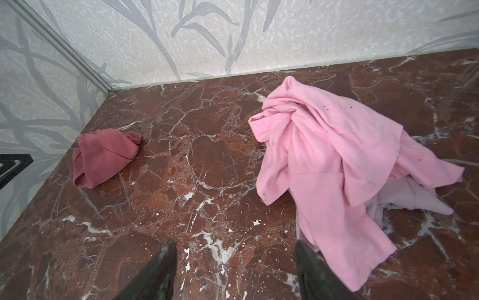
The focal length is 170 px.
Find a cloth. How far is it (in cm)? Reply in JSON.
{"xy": [107, 150], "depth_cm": 44.0}
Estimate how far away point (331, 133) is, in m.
0.253
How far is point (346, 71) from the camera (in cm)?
41.4
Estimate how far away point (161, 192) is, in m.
0.397
